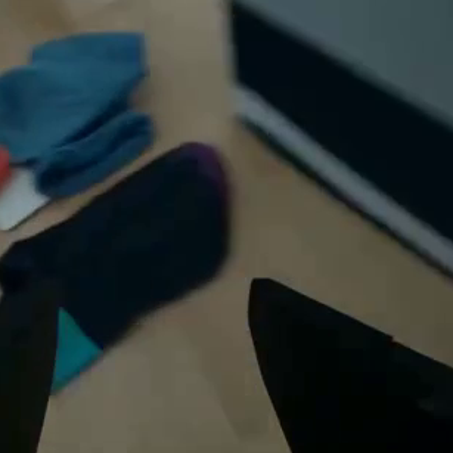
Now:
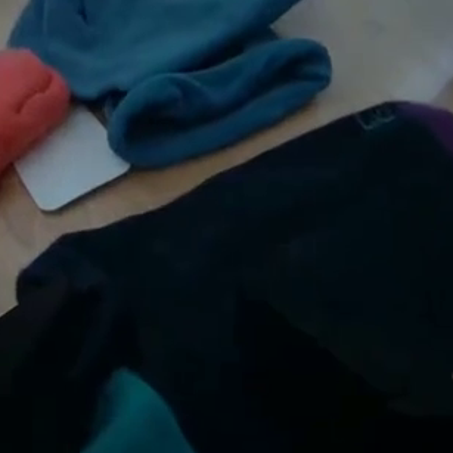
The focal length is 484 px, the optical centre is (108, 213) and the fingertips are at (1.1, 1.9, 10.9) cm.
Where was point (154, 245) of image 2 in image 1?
[62, 240]
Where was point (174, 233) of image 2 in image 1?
[72, 233]
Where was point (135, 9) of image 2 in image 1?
[41, 105]
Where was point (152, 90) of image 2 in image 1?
[53, 157]
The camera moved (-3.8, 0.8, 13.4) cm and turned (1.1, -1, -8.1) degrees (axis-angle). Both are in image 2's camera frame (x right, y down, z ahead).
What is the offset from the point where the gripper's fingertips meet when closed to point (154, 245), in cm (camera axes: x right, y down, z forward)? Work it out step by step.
Match in image 1: (62, 240)
Lens distortion: small
With the camera's turn undone = (62, 240) rotated by (-1.1, 1, 8.1) degrees = (66, 243)
Disparity in x = 66 - 154 = -88 px
Pixels from centre = 66 - 108 = -42 px
Depth = (focal length × move right - pixels from centre × move ahead) / disparity = (484 × (-3.8) - (-42) × 13.4) / (-88) = (-1839.2 - (-562.8)) / (-88) = -1276.4 / (-88) = 14.5 cm
Right of the camera = (x - centre x) × depth / focal length = (154 - 108) × 14.5 / 484 = 1.4 cm
Down from the camera = (y - centre y) × depth / focal length = (245 - 213) × 14.5 / 484 = 1.0 cm
From the fingertips = (right, down, depth) - fingertips = (1.4, 1.0, 14.5) - (1.1, 1.9, 10.9) = (0.3, -0.9, 3.6) cm
Between the fingers? no
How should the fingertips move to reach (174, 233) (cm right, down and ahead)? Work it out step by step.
Match in image 1: (72, 233)
Lens distortion: small
With the camera's turn undone = (72, 233) rotated by (-1.1, 1, 8.1) degrees = (77, 238)
Disparity in x = 77 - 174 = -97 px
Pixels from centre = 77 - 108 = -31 px
Depth = (focal length × move right - pixels from centre × move ahead) / disparity = (484 × (-3.8) - (-31) × 13.4) / (-97) = (-1839.2 - (-415.4)) / (-97) = -1423.8 / (-97) = 14.7 cm
Right of the camera = (x - centre x) × depth / focal length = (174 - 108) × 14.7 / 484 = 2.0 cm
Down from the camera = (y - centre y) × depth / focal length = (233 - 213) × 14.7 / 484 = 0.6 cm
From the fingertips = (right, down, depth) - fingertips = (2.0, 0.6, 14.7) - (1.1, 1.9, 10.9) = (0.9, -1.3, 3.8) cm
Between the fingers? no
